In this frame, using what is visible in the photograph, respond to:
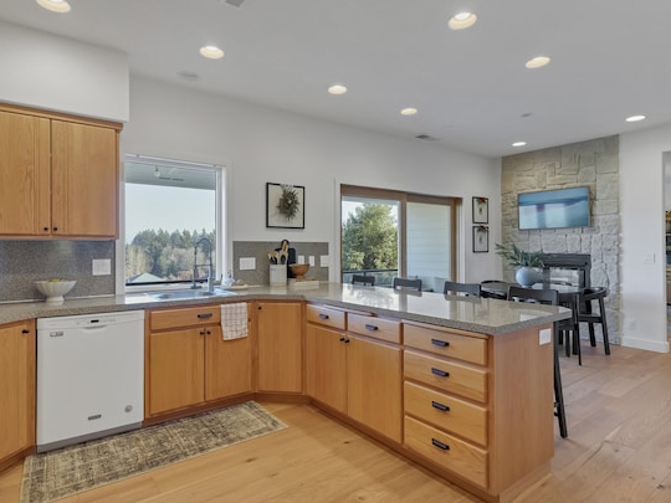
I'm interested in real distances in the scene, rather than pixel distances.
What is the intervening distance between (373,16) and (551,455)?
280 centimetres

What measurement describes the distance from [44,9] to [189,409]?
2817 millimetres

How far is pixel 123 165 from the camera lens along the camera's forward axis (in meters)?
3.27

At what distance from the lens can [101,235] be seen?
9.33 ft

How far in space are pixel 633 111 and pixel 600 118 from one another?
30 centimetres

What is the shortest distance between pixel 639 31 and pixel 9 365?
4.40m

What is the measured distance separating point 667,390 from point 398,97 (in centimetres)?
357

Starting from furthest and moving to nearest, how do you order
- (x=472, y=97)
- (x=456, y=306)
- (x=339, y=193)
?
(x=339, y=193), (x=472, y=97), (x=456, y=306)

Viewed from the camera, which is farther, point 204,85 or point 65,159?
point 204,85

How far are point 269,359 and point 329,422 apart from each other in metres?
0.71

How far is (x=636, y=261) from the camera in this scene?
199 inches

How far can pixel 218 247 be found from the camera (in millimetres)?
3824

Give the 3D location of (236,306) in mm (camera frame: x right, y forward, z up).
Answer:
(-785, 3179, -433)

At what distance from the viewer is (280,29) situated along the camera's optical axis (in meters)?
2.63

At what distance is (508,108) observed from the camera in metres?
4.15

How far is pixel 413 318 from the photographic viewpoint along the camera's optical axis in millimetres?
2335

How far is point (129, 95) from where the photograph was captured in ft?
10.7

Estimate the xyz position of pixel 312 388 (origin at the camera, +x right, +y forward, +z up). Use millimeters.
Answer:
(-186, 3215, -1087)

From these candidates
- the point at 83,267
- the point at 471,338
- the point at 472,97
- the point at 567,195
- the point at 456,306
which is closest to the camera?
the point at 471,338

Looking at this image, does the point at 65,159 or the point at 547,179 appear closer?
the point at 65,159

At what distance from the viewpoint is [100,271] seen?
10.2 ft

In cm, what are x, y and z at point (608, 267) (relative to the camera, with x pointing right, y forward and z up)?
(352, 531, -21)

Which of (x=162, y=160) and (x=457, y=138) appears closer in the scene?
(x=162, y=160)
